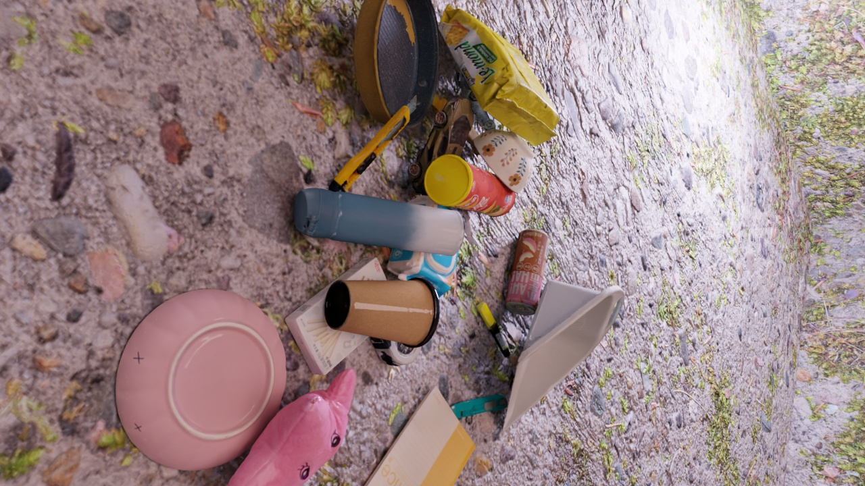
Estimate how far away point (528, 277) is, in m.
1.072
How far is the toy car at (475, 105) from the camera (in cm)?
103.9
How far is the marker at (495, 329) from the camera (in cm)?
105.4
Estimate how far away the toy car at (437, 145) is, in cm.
91.5
